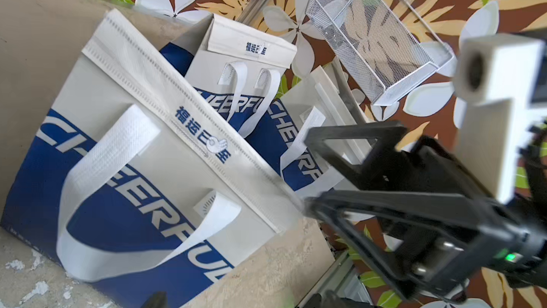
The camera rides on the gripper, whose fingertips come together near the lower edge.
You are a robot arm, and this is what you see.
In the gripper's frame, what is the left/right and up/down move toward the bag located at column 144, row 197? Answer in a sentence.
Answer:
The alignment correction needed for the bag located at column 144, row 197 in the gripper's own frame is 8.2 cm to the left and 2.8 cm down.
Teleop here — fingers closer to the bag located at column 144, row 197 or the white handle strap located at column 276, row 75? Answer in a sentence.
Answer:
Between the bag located at column 144, row 197 and the white handle strap located at column 276, row 75, the closer to the fingers is the bag.
